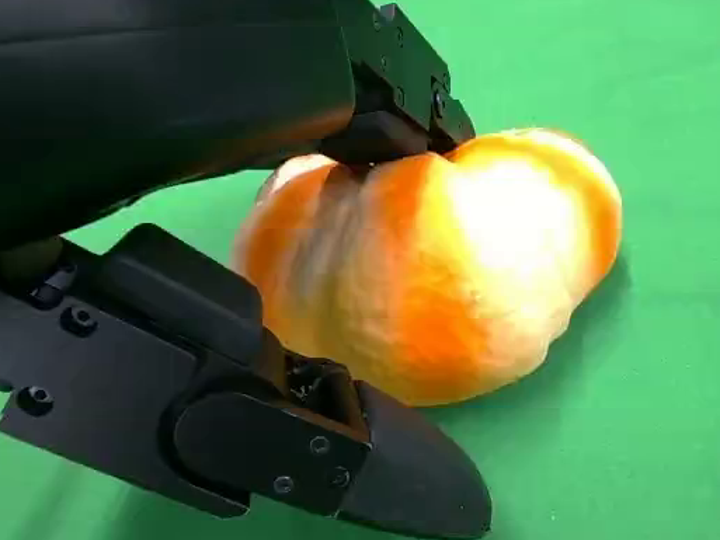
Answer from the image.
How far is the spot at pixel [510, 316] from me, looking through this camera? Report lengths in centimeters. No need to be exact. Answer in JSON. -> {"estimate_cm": 12}
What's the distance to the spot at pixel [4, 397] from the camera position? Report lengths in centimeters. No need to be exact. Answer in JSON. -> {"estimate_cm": 18}
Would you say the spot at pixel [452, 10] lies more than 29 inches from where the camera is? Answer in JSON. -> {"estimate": false}
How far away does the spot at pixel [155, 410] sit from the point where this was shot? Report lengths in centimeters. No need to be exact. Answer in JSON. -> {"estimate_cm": 8}
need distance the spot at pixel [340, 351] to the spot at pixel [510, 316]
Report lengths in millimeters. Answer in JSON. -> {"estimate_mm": 39}
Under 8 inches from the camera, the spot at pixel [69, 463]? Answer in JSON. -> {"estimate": true}
